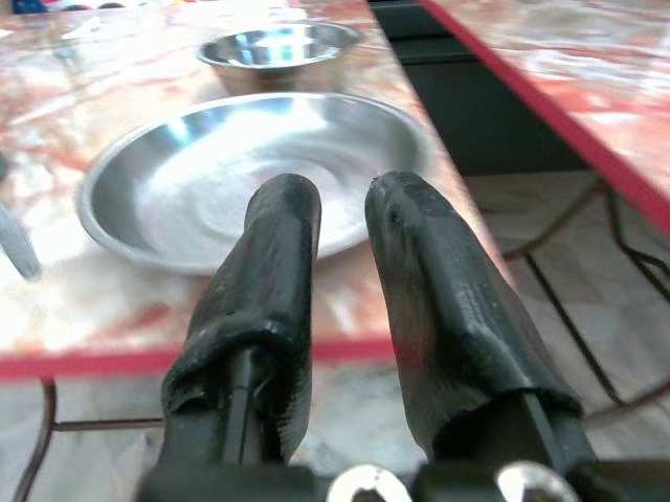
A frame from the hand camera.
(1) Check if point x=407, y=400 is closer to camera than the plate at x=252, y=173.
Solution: yep
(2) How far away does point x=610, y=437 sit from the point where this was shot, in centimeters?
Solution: approx. 84.8 cm
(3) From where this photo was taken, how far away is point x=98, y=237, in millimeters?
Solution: approx. 200 mm
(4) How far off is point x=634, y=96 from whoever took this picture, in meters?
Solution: approx. 0.321 m
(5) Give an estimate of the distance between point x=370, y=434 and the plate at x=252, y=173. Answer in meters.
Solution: approx. 0.772 m
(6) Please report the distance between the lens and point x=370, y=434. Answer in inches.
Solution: approx. 35.0 in
